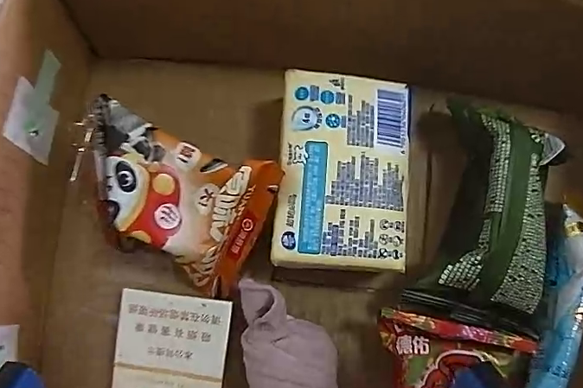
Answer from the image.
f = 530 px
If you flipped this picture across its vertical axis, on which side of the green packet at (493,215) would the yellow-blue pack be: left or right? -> Right.
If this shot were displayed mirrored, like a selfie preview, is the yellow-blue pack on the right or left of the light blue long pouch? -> Right.
